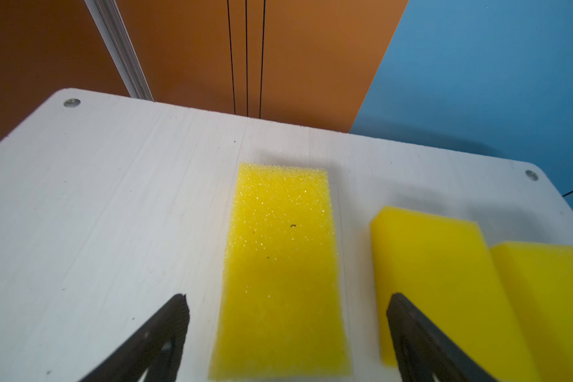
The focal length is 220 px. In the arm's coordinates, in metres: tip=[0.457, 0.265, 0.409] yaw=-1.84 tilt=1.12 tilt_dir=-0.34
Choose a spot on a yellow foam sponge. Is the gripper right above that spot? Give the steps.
Yellow foam sponge: at (282, 336)
Going straight down, the gripper lands at: (287, 315)
Gap right in the image ≈ -0.002 m
Gap up in the image ≈ -0.009 m
Image right, in the arm's axes = (cos(yaw), sin(yaw)) = (cos(-1.84), sin(-1.84)) = (-0.266, -0.964)
Image up, in the arm's axes = (-sin(yaw), cos(yaw)) = (0.964, -0.266)
Move = gap right × image right + gap up × image up = -0.002 × (-0.266, -0.964) + (-0.009) × (0.964, -0.266) = (-0.008, 0.004) m
Target = tip + move = (0.457, 0.265) + (-0.008, 0.004) = (0.449, 0.269) m
Length of the move = √((-0.008)² + 0.004²) = 0.009 m
Lined up (within 0.02 m)? 0.009 < 0.02, so yes
